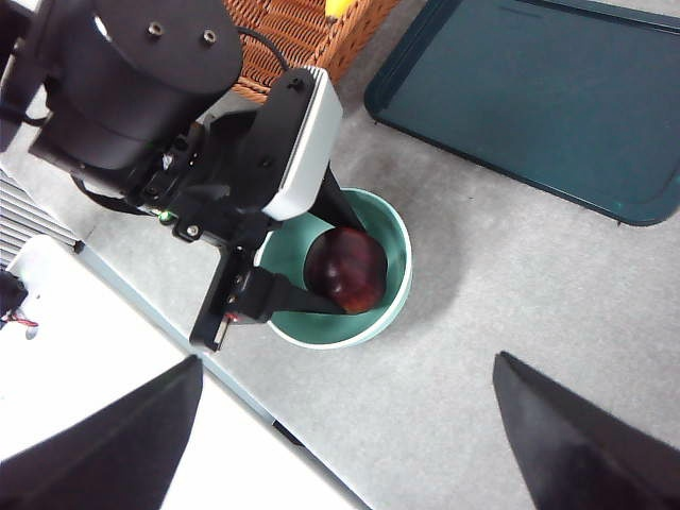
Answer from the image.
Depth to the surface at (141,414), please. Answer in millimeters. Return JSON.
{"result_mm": 92}
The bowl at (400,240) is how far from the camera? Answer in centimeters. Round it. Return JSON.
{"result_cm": 33}
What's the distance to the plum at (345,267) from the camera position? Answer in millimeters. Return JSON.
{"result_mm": 307}
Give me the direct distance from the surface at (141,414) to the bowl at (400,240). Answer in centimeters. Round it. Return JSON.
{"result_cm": 25}
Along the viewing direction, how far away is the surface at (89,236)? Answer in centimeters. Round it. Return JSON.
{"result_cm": 52}
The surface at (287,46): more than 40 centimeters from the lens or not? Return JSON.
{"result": true}
